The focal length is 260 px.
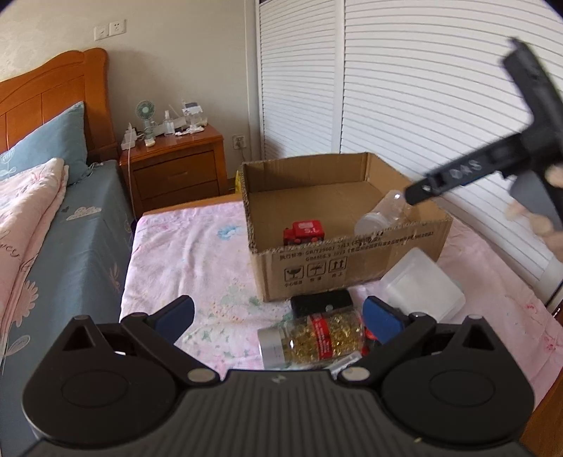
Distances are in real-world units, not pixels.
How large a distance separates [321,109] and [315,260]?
850 mm

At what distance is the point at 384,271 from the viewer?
301mm

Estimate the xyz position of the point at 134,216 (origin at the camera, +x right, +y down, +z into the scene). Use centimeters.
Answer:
(-66.7, -9.0, 108.5)

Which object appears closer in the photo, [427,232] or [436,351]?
[436,351]

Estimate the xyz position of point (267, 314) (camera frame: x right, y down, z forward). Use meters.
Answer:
(-0.013, 0.086, 0.279)

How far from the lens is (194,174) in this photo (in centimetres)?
113.3

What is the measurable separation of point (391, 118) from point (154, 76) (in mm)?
1204

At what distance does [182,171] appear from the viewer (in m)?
1.096

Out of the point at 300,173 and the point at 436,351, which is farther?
the point at 300,173

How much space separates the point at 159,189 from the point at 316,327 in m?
1.085

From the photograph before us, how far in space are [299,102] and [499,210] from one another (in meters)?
0.920

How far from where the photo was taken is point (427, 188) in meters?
0.188

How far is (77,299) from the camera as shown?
39.5 cm

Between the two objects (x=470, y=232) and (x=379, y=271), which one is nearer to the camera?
(x=379, y=271)

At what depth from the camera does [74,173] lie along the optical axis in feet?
2.675

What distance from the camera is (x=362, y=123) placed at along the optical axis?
73.1 centimetres

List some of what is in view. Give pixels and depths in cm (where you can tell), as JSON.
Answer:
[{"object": "translucent lidded container", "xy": [422, 285], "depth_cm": 23.8}, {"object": "bed", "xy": [70, 229], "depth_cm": 58.6}, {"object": "small black box", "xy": [322, 302], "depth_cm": 27.9}, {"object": "red toy truck", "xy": [304, 232], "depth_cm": 32.3}, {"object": "open cardboard box", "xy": [352, 267], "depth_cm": 28.3}, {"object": "clear plastic jar", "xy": [380, 218]}]

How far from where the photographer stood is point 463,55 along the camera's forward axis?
34.9cm
